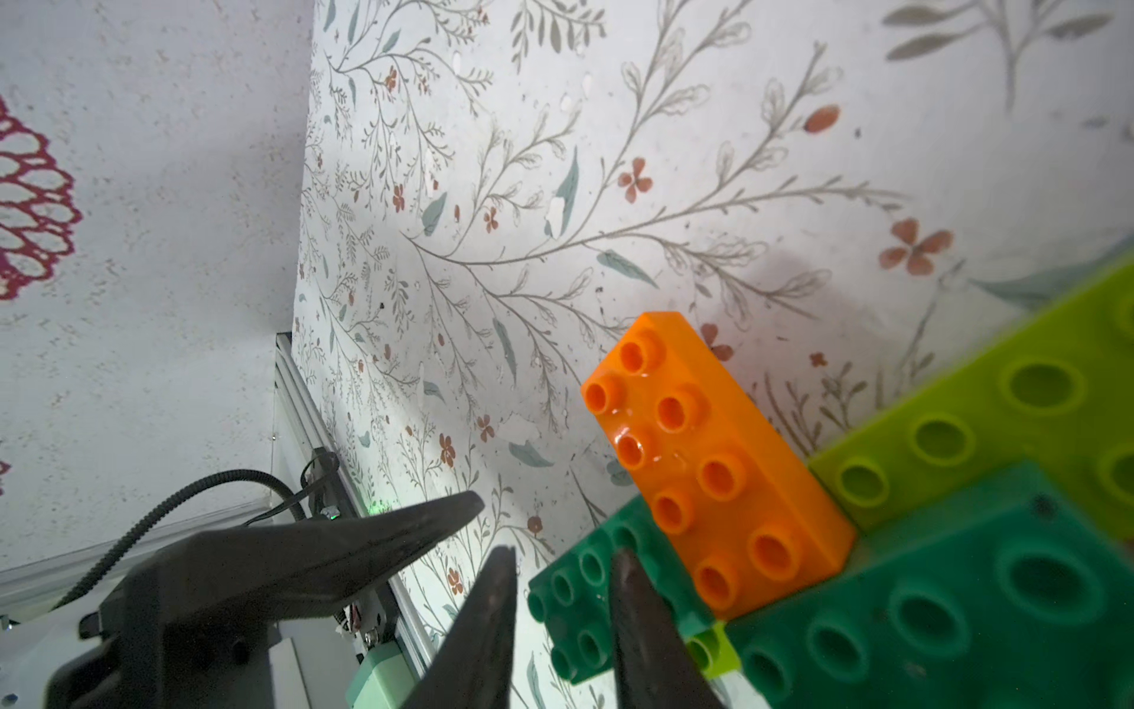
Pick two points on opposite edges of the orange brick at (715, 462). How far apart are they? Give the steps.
Real size: about 3.4 cm
Endpoints: (651, 512), (768, 422)
Size in the image = sqrt((768 - 651)^2 + (512 - 422)^2) = 148 px
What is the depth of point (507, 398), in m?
0.205
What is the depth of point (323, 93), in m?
0.369
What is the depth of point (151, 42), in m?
0.368
